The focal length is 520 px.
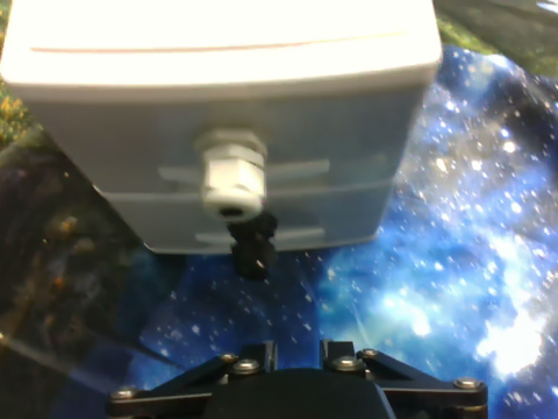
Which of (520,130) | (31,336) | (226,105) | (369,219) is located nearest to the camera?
(226,105)

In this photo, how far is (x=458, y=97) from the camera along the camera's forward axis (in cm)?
41.5

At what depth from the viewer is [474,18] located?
0.444 metres

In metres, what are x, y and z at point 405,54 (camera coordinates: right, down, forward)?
(0.048, -0.059, 0.197)

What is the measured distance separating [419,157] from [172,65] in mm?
249

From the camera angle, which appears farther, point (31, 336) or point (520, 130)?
point (520, 130)

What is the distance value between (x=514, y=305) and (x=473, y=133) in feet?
0.444

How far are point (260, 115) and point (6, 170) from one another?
9.96 inches

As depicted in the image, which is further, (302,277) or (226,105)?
(302,277)

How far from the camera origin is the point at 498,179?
0.388m

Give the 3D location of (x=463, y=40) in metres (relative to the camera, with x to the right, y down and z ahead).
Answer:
(0.154, -0.141, 0.431)

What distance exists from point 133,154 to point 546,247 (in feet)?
0.952

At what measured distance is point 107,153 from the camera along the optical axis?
24.2 cm

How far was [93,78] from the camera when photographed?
7.79 inches

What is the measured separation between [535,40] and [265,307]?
31.7 centimetres

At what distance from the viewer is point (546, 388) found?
1.089 ft

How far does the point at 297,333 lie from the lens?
354mm

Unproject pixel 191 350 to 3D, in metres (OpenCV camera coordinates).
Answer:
(-0.058, 0.094, 0.353)

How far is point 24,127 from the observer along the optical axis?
1.399 feet

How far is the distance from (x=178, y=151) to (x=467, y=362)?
23.4 centimetres

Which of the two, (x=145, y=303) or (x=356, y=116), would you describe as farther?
(x=145, y=303)

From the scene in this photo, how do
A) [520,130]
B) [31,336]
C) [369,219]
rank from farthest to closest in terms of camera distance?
[520,130] → [31,336] → [369,219]

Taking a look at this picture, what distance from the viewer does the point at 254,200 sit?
21.4 cm
